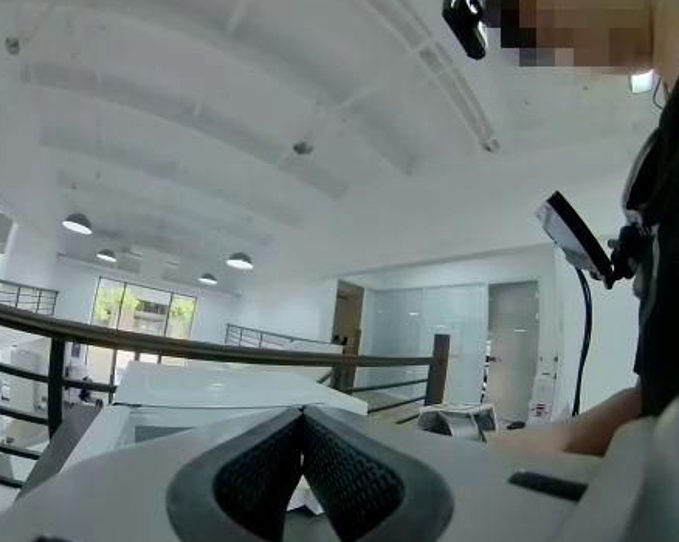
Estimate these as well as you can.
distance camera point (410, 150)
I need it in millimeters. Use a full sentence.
Point (410, 150) has a depth from the camera of 3301 millimeters.

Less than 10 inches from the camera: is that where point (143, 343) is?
no

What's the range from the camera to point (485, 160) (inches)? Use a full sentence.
Point (485, 160) sits 114 inches from the camera.

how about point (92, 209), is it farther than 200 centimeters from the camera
yes

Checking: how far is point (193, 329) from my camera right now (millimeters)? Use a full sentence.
The estimated depth of point (193, 329) from the camera is 5629 millimeters.

